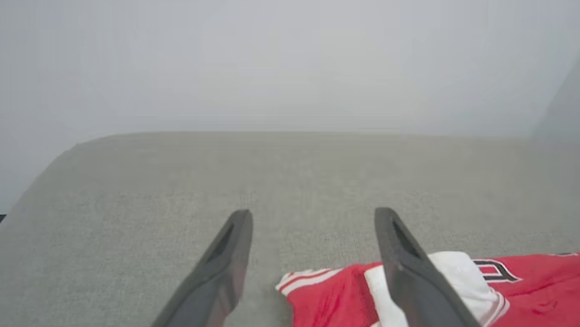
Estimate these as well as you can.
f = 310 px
- Camera distance of the point at [238, 120]?
a) 13.3 inches
b) 26.7 inches
c) 18.9 inches
- b)
- Camera distance of the point at [214, 42]?
a) 22.7 inches
b) 74.2 inches
c) 41.0 inches
- a)
- Camera distance of the point at [453, 208]?
a) 25.5 inches
b) 13.4 inches
- b)
- Camera distance of the point at [197, 7]?
a) 3.4 inches
b) 6.3 inches
c) 11.6 inches
d) 21.2 inches
- d)
- Camera distance of the point at [156, 172]?
a) 38.0 inches
b) 15.4 inches
c) 24.2 inches
d) 9.8 inches
- b)
- Camera distance of the point at [236, 139]?
a) 8.5 inches
b) 4.0 inches
c) 17.9 inches
d) 37.8 inches
- c)
- How far is the point at [199, 67] from where the picture was taken?
a) 249.9 inches
b) 114.1 inches
c) 23.8 inches
d) 52.1 inches
- c)
